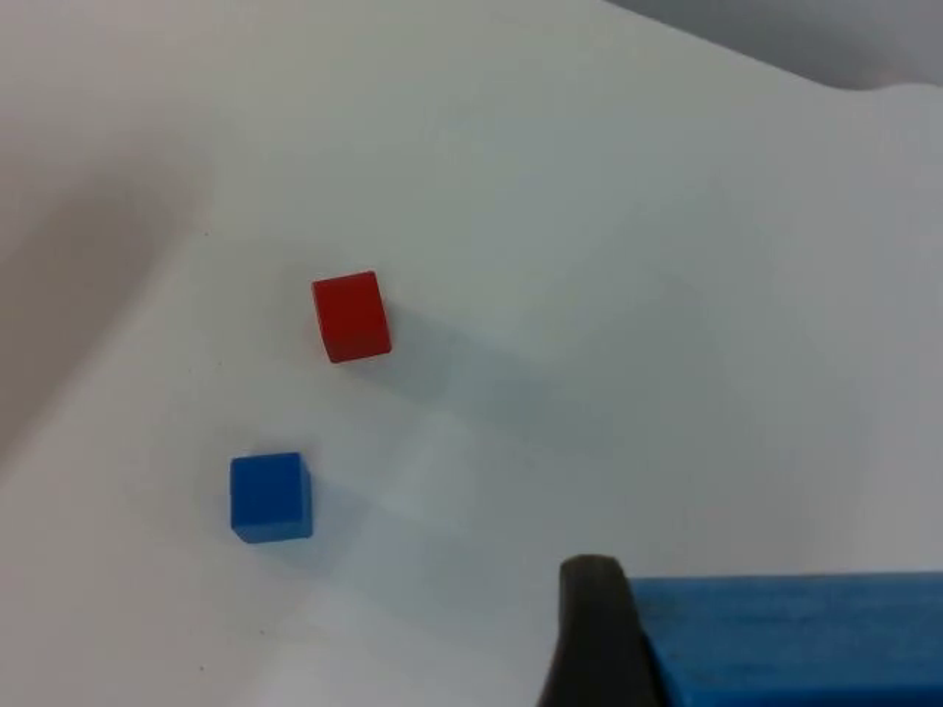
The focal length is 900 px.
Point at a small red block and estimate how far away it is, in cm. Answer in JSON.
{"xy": [351, 317], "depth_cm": 39.8}
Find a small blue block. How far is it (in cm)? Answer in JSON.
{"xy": [270, 485], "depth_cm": 36.6}
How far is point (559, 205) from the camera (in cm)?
46.1
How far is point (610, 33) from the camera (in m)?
0.507
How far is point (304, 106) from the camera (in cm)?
47.7
